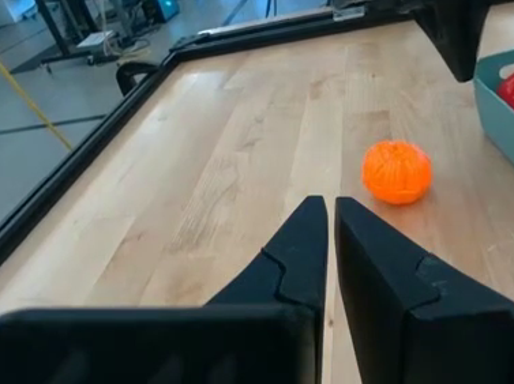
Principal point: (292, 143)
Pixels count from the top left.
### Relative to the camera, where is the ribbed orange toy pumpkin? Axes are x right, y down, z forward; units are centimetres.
[7.6, 1.6, 32.4]

